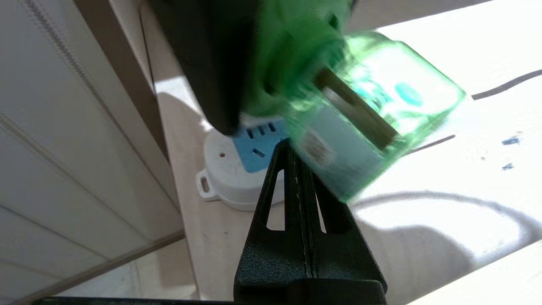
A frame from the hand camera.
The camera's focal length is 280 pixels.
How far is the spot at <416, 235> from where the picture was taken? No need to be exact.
158 mm
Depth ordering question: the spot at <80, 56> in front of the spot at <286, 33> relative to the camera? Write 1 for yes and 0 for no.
0
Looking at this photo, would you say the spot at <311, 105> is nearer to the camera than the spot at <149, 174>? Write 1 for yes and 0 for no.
1
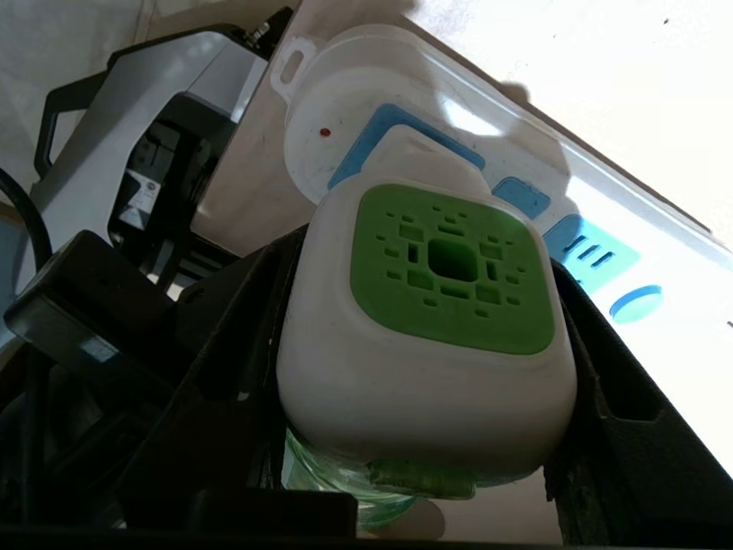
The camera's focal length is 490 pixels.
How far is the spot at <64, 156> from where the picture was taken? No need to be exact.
767 mm
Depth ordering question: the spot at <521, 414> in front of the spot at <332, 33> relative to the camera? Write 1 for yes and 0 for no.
1
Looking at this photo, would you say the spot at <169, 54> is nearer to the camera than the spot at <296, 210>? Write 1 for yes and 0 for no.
0
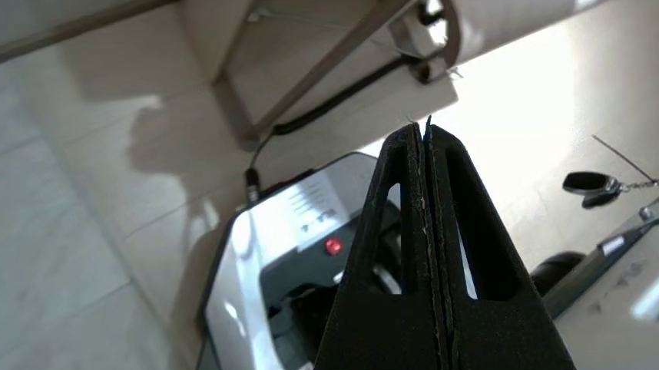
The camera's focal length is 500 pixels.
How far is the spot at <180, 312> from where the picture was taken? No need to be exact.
985 mm
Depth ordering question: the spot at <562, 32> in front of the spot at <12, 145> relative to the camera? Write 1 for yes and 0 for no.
0
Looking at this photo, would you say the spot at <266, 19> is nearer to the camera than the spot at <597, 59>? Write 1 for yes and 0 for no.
1
